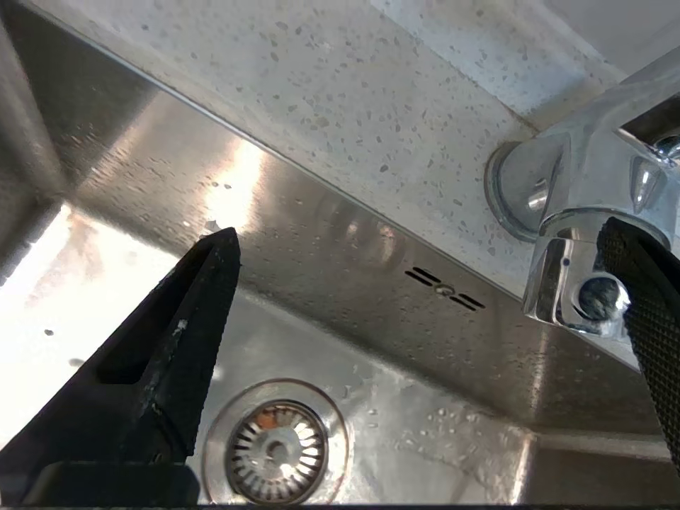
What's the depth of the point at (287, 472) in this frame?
About 37.1 cm.
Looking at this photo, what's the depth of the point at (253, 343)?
38.1 cm from the camera.
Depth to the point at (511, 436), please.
43.9 cm.
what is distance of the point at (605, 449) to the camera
The camera is 36.0 cm from the point at (605, 449).
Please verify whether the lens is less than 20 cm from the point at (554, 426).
nope
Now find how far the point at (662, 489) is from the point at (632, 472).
It comes to 2.4 cm.
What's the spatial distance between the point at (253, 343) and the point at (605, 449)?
Around 30.2 cm.
